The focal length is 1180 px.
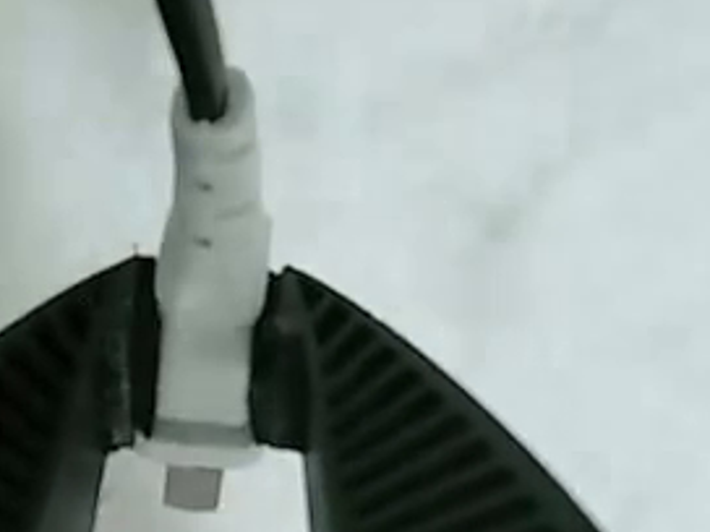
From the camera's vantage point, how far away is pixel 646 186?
0.182 m

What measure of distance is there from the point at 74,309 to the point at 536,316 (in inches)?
3.59

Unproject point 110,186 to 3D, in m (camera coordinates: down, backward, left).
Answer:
(-0.012, -0.175, 0.036)

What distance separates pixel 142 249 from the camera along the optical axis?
0.180 m

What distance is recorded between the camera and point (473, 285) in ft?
0.613

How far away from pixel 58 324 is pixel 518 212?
0.087 metres

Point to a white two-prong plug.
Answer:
(212,225)

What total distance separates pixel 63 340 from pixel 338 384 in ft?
0.087

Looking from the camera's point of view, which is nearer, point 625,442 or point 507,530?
point 507,530

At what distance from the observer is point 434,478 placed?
0.333ft

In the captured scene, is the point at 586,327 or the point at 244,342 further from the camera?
the point at 586,327

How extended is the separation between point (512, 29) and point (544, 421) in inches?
2.57

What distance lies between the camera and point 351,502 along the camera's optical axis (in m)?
0.099

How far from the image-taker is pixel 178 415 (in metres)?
0.127

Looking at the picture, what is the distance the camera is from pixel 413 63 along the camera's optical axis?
171mm

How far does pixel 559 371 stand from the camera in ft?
0.639

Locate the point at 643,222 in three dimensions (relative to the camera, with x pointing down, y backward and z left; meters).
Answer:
(-0.007, -0.185, -0.043)
